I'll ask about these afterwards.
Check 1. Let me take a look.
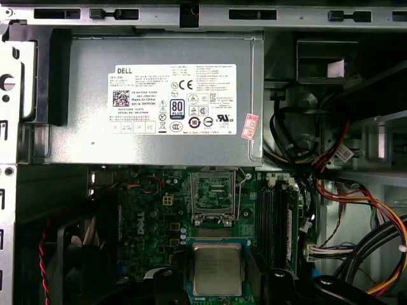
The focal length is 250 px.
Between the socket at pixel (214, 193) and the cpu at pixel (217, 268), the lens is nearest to the cpu.
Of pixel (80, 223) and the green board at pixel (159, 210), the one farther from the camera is the green board at pixel (159, 210).
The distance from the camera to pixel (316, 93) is 296 mm.
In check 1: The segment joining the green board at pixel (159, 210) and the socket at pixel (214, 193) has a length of 65 mm.
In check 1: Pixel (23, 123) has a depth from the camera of 140 mm.
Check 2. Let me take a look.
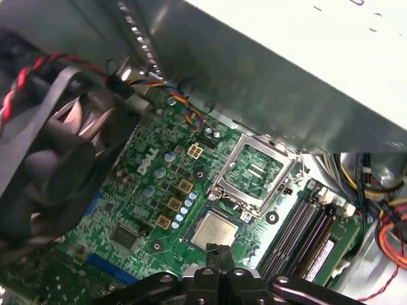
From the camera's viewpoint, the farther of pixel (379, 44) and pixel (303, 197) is pixel (303, 197).
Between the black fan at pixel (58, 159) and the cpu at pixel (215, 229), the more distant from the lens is the cpu.
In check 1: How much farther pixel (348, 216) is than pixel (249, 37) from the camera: 142 mm.
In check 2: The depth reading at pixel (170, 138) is 226 mm.
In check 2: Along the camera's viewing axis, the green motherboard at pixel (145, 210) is 225 mm out.
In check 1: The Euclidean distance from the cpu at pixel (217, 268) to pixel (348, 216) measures 214 mm.
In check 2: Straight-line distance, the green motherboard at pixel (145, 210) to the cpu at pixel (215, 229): 64 mm.
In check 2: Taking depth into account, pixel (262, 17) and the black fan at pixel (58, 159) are 103 mm apart.
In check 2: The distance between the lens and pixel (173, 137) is 226 mm.
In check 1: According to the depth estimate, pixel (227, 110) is 150 mm from the camera.
